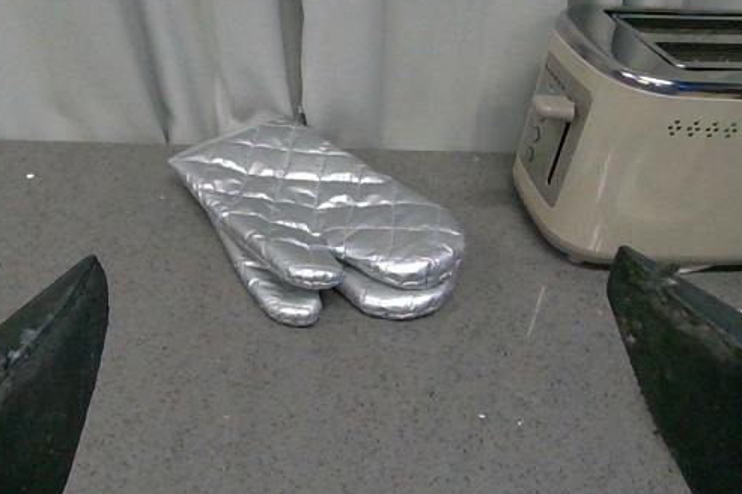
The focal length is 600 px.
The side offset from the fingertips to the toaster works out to 25 centimeters right.
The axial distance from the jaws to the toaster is 31 centimeters.
